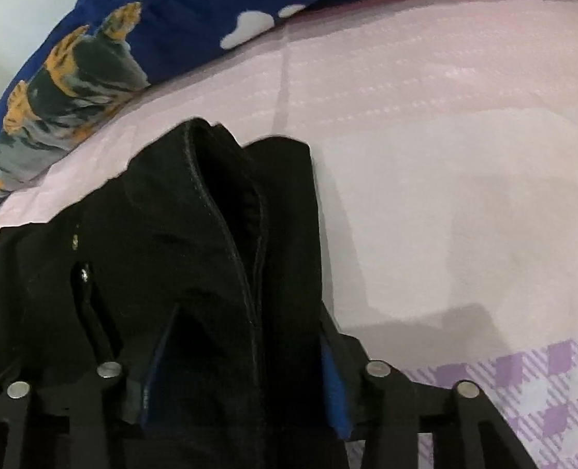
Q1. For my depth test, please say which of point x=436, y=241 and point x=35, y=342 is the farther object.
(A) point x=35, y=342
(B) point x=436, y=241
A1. A

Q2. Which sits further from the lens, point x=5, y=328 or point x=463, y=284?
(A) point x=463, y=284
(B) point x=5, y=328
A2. B

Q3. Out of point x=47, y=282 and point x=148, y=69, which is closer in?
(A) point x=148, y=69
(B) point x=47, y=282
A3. B

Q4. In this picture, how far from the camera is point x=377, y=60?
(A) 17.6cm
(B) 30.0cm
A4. A

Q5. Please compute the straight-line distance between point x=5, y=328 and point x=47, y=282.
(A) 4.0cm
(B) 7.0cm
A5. B

